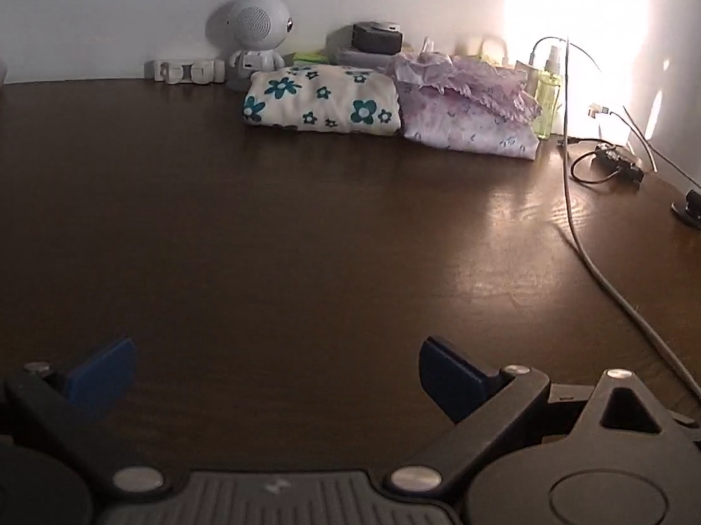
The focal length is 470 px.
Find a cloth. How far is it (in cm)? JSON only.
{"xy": [308, 98], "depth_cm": 45.0}
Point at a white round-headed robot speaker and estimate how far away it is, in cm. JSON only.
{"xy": [259, 20], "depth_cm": 56.0}
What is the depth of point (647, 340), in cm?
22.6
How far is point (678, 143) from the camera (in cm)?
63.9
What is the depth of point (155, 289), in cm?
25.3
